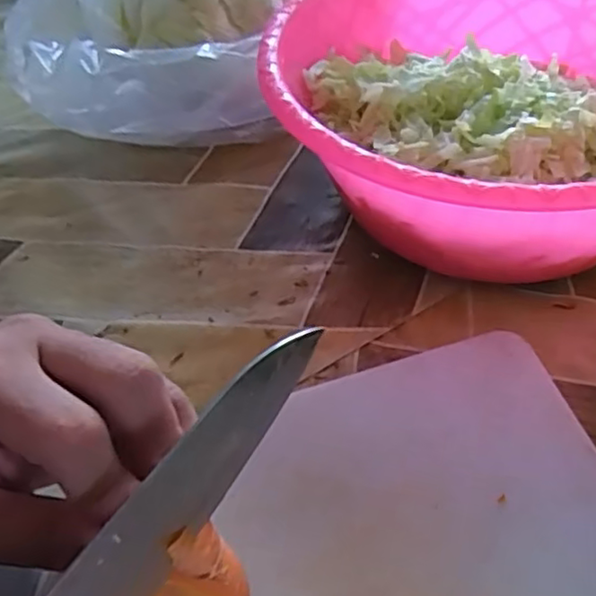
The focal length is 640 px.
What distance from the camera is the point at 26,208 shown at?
40.5 centimetres

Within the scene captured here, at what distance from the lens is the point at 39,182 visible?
16.50 inches

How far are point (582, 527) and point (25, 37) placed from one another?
0.403m

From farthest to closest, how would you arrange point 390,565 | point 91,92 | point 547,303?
1. point 91,92
2. point 547,303
3. point 390,565

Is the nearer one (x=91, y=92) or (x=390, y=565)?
(x=390, y=565)

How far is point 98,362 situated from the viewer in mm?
194

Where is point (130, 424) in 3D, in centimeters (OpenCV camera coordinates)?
(-4.5, 3.6, 19.4)

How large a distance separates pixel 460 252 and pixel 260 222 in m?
0.128

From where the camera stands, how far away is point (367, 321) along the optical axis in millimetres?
316

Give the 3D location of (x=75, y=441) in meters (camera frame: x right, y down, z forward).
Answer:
(-0.055, 0.038, 0.181)

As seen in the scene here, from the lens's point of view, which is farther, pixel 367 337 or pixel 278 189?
pixel 278 189

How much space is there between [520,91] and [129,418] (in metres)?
0.237

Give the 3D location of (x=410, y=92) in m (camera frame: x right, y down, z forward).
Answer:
(0.059, -0.103, 0.323)

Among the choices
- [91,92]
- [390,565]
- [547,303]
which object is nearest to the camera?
[390,565]

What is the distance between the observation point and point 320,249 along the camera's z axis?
0.356 meters

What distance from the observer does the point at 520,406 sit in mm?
259

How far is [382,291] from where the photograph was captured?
0.327 meters

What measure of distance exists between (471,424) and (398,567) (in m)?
0.067

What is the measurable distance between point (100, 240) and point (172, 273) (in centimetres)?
4.8

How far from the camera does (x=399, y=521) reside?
237 mm

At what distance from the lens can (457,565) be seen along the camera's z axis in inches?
8.70

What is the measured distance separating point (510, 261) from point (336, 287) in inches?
3.65
